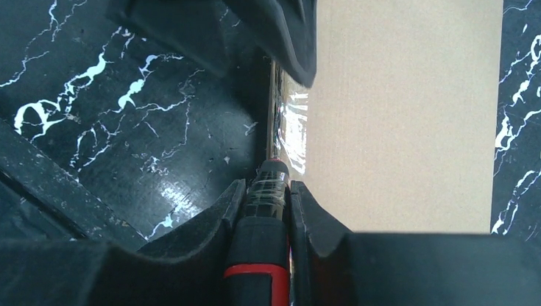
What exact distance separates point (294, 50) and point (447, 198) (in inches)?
7.89

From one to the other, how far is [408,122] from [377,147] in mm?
36

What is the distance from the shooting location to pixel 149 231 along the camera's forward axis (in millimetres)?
278

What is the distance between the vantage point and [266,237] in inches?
3.84

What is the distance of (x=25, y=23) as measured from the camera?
25.9 centimetres

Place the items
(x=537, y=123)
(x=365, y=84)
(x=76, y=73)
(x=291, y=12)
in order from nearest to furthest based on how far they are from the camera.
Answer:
(x=291, y=12) < (x=365, y=84) < (x=76, y=73) < (x=537, y=123)

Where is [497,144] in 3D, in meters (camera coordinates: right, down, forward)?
(0.239, -0.009, 0.323)

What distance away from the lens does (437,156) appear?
10.29 inches

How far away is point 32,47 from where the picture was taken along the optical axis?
261 millimetres

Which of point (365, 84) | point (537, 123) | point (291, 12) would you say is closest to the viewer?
point (291, 12)

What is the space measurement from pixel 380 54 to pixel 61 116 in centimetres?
26.3

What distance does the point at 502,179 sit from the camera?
324 mm

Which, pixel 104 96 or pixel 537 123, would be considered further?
pixel 537 123

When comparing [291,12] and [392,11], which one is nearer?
[291,12]

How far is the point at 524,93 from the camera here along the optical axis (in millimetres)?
325

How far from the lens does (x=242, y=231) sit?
0.101 m

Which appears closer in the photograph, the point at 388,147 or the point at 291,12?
the point at 291,12

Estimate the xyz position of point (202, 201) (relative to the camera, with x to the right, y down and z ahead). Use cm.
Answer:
(-5.9, 4.3, 28.3)

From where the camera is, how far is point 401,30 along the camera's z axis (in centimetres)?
25.6

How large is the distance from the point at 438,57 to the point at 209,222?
256 mm

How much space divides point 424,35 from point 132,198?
0.925 ft

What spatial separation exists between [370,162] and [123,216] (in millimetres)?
210

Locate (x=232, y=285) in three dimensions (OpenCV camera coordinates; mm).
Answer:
(-10, 36, 87)
